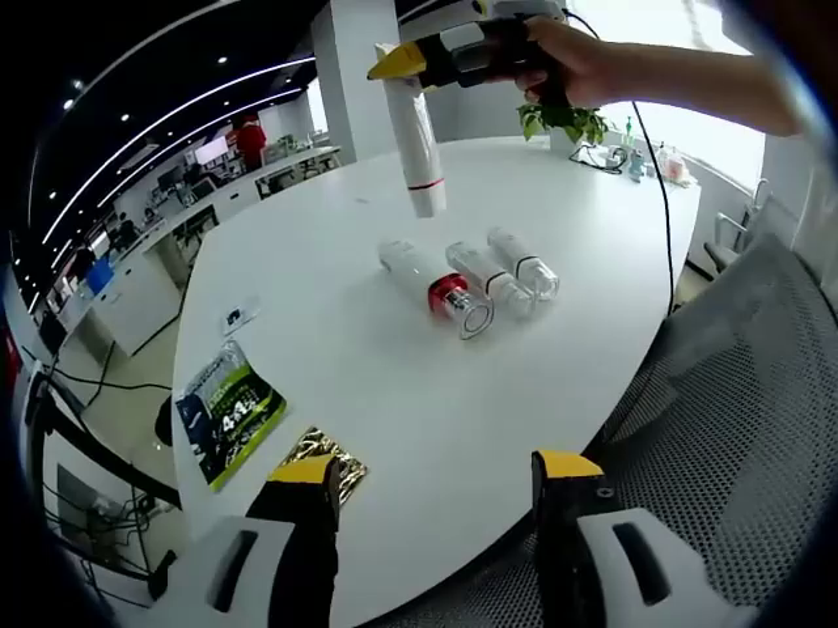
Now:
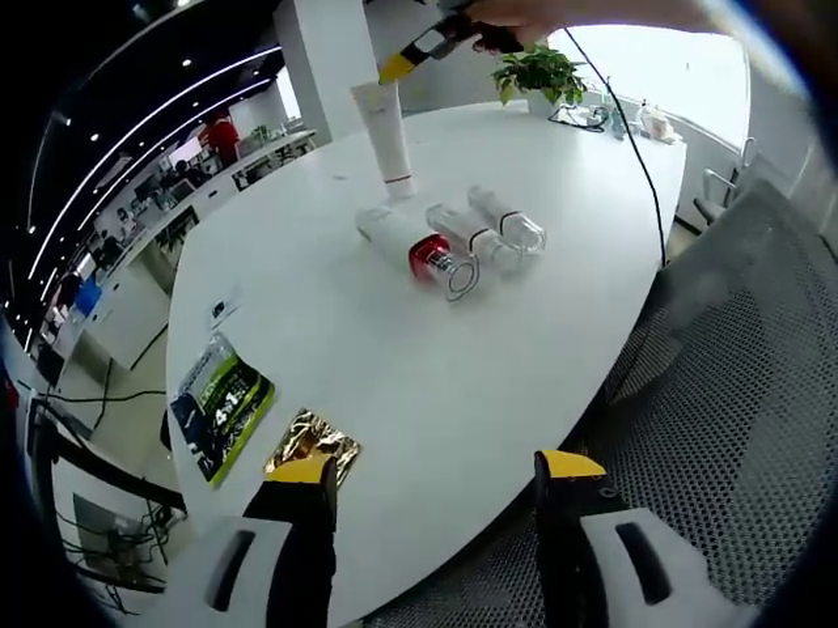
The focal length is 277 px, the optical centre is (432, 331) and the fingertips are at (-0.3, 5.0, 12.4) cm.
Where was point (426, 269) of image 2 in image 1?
[443, 307]
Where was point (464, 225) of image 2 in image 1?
[482, 266]
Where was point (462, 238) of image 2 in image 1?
[480, 280]
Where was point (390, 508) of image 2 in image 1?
[392, 528]
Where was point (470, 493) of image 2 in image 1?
[470, 520]
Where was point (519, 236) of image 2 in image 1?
[533, 281]
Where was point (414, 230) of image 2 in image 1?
[434, 267]
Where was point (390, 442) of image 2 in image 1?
[397, 467]
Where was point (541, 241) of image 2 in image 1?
[554, 287]
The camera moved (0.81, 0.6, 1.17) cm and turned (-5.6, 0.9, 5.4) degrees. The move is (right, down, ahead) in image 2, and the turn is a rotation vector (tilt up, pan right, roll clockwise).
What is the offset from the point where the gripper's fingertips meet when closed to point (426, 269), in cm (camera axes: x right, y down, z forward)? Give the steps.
Same point in image 1: (443, 307)
Lens distortion: small
With the camera's turn undone = (443, 307) rotated by (5.6, -0.9, -5.4) degrees = (435, 279)
Parallax in y = 279 - 269 = 10 px
Pixels from centre = 279 - 331 = -52 px
Depth = (focal length * move down - pixels from centre * move ahead) / parallax = (277 * 0.6 - (-52) * 1.17) / 10 = (166.2 - (-60.84)) / 10 = 227.04 / 10 = 22.7 cm
Right of the camera = (x - centre x) * depth / focal length = (426 - 432) * 22.7 / 277 = -0.5 cm
Down from the camera = (y - centre y) * depth / focal length = (269 - 331) * 22.7 / 277 = -5.1 cm
From the fingertips = (right, down, depth) - fingertips = (-0.5, -5.1, 22.7) - (-0.3, 5.0, 12.4) = (-0.2, -10.1, 10.3) cm
Would closing now pinch that exact spot? no
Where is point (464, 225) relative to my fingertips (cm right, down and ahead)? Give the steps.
Same point in image 1: (482, 266)
Lens distortion: small
With the camera's turn undone = (482, 266) rotated by (5.6, -0.9, -5.4) degrees = (471, 233)
Parallax in y = 233 - 225 = 8 px, too small to triangulate
Estimated depth ~ 25.7 cm
Right of the camera ~ 3.1 cm
Down from the camera ~ -10.4 cm
From the fingertips = (right, down, depth) - fingertips = (3.1, -10.4, 25.7) - (-0.3, 5.0, 12.4) = (3.4, -15.4, 13.3) cm
Would closing now pinch that exact spot? no
